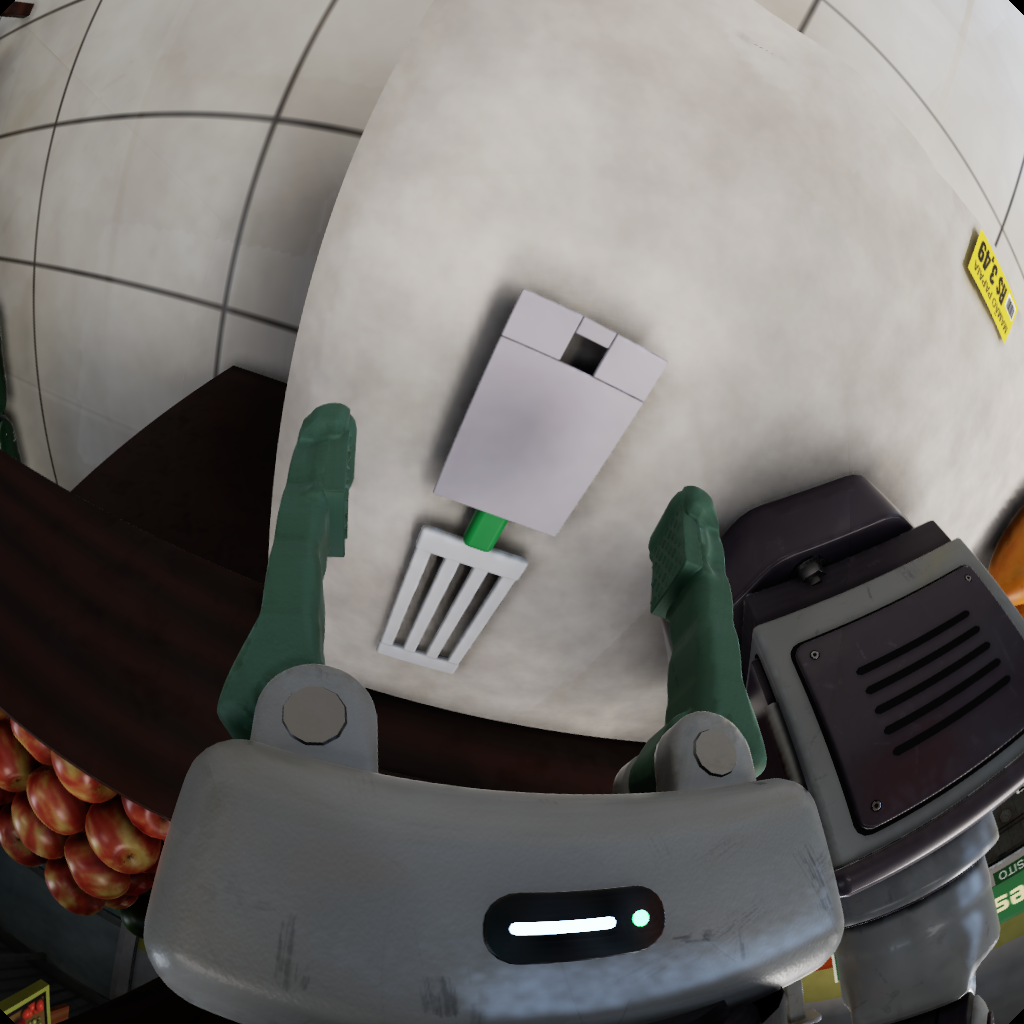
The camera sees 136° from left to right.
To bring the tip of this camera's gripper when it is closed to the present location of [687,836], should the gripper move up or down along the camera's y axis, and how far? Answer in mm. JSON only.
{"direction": "down", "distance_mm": 48}

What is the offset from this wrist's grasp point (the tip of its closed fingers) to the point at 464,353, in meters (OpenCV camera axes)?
(-0.023, -0.063, 0.052)

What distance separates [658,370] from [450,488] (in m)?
0.114

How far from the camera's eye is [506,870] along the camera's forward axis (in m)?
0.032

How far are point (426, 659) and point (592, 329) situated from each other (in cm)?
26.3

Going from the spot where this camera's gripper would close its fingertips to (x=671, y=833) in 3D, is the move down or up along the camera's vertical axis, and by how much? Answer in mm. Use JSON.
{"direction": "down", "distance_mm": 47}

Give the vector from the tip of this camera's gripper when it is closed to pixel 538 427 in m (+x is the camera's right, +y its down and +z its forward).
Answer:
(0.011, -0.028, 0.057)

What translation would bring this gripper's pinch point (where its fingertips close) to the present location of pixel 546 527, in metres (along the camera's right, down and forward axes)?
(0.017, 0.018, 0.093)

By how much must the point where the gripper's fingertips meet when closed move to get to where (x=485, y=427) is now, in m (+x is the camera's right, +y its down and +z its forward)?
(-0.013, -0.028, 0.057)

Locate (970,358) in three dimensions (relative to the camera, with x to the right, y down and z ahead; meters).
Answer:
(0.316, -0.106, 0.160)

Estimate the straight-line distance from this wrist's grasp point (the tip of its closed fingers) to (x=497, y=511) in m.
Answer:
0.088

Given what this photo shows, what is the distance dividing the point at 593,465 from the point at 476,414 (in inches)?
2.40

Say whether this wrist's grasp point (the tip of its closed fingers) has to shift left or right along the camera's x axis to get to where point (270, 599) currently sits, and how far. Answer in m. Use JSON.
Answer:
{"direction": "left", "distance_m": 0.043}

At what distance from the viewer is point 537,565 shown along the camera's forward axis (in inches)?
10.42

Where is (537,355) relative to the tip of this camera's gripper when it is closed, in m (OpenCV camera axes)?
(0.010, -0.055, 0.036)

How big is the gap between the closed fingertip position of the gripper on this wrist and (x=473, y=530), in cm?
10.3

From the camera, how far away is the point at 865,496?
0.201m

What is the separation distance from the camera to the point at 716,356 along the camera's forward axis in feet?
0.603

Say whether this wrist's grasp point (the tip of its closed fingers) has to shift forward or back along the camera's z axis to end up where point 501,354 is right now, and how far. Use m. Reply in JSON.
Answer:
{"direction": "forward", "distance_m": 0.036}

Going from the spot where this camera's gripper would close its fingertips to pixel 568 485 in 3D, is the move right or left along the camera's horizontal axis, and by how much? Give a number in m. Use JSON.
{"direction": "right", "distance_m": 0.027}
